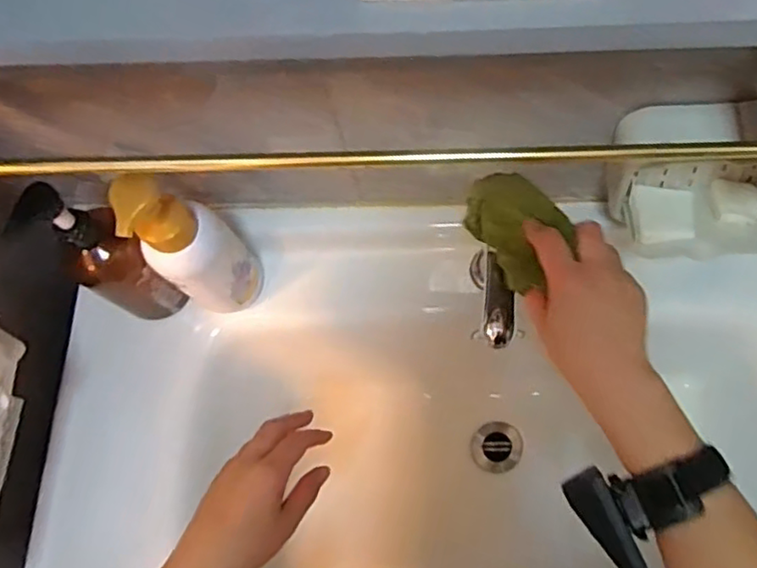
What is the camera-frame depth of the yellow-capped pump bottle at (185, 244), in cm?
58.1
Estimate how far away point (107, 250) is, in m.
0.548
